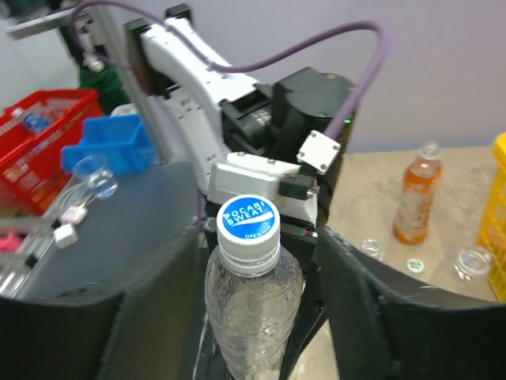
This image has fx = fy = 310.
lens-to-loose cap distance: 569 mm.
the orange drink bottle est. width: 50 mm.
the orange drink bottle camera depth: 526 mm.
